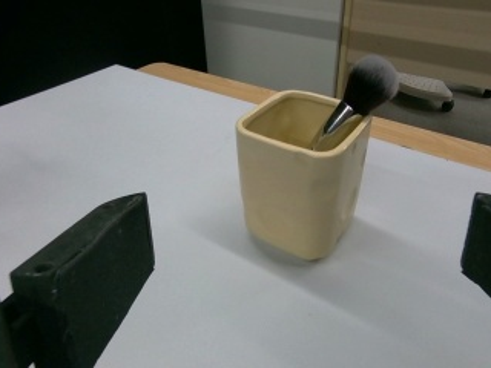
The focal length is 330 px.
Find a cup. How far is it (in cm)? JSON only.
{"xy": [298, 180], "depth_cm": 22.0}
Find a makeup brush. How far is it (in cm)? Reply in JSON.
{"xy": [372, 88], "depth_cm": 22.4}
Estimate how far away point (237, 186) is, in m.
0.36
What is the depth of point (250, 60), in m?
1.75
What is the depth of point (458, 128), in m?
1.62
